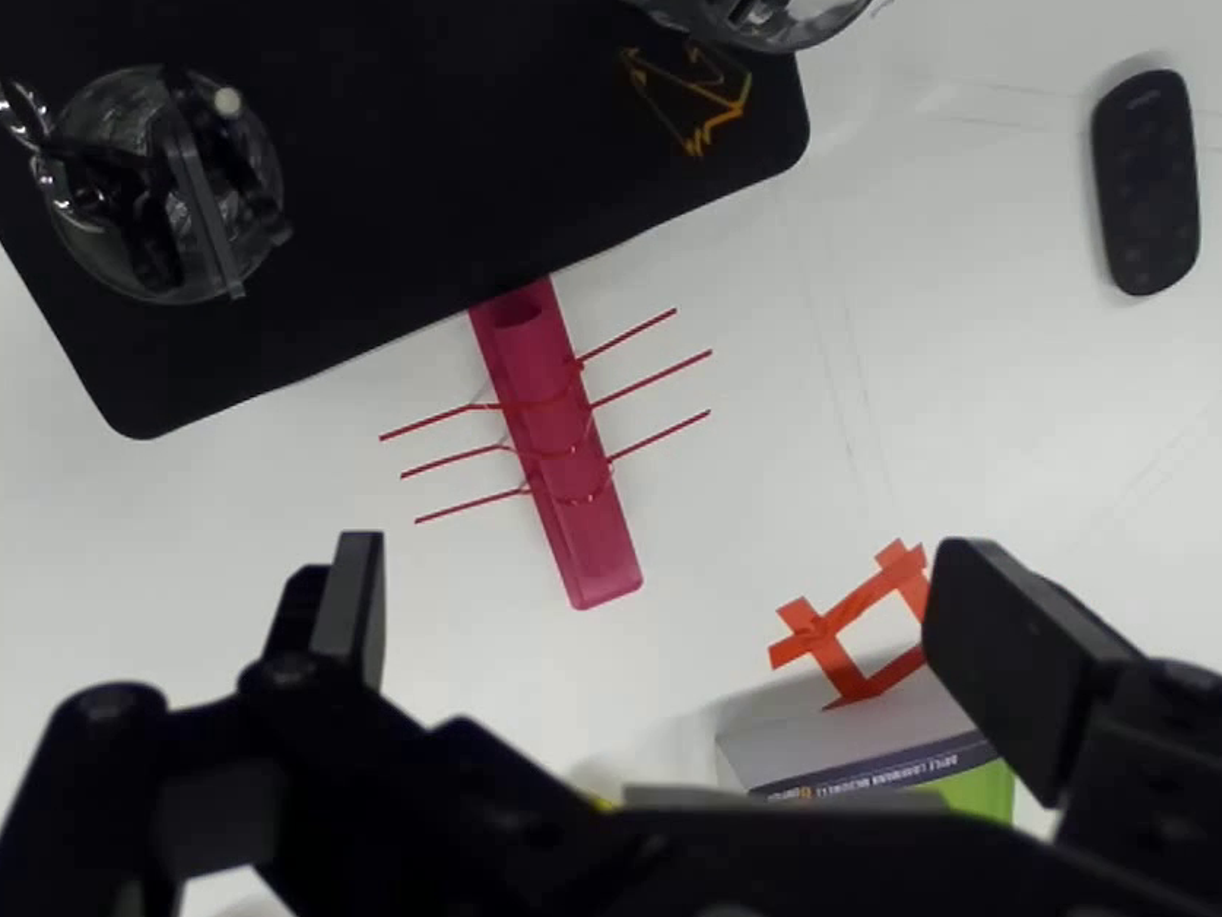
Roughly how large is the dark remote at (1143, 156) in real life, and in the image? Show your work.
True span: about 11.9 cm
Edge pixels: (1137, 75), (1155, 293)
Apparent span = sqrt((1155 - 1137)^2 + (293 - 75)^2) = 219 px
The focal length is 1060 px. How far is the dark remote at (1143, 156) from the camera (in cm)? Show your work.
Distance from the camera = focal length * true span / apparent span = 1060 * 11.9 / 219 = 57.6 cm
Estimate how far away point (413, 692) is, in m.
0.61
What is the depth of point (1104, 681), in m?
0.13
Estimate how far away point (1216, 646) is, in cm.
69.9
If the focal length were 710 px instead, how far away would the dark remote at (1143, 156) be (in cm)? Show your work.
Distance from the camera = focal length * true span / apparent span = 710 * 11.9 / 219 = 38.6 cm
